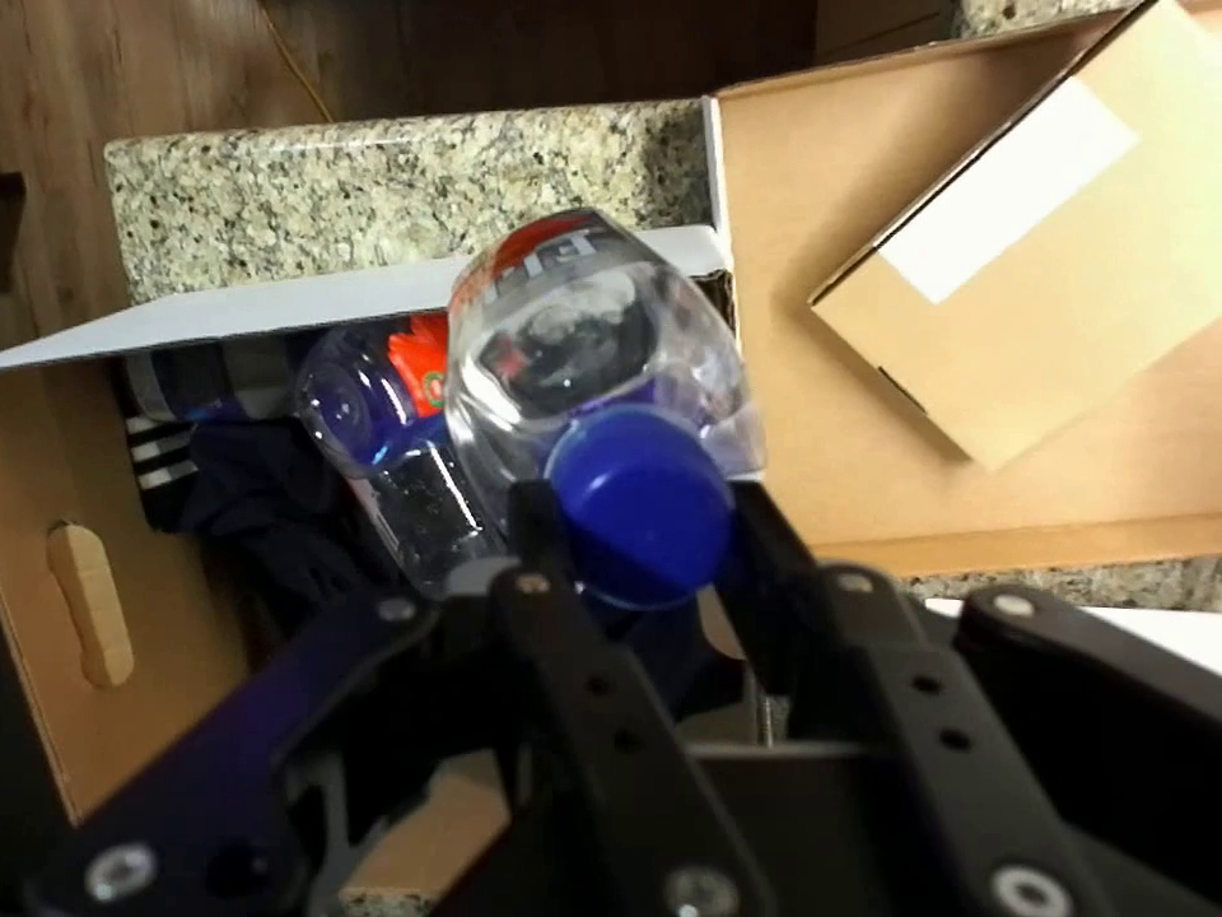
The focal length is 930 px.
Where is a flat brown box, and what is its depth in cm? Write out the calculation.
Pixel: (1081, 280)
Opposite edges: (986, 140), (1173, 348)
Span in pixels = √((1173 - 986)² + (348 - 140)²) = 280 px
Real span ≈ 16.6 cm
Distance from the camera = focal length · real span / span in pixels = 930 · 16.6 / 280 = 55.1 cm
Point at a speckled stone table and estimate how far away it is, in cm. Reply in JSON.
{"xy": [420, 178], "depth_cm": 63.9}
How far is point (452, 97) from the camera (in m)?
1.435
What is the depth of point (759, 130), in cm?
58.5
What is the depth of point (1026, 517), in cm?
63.5
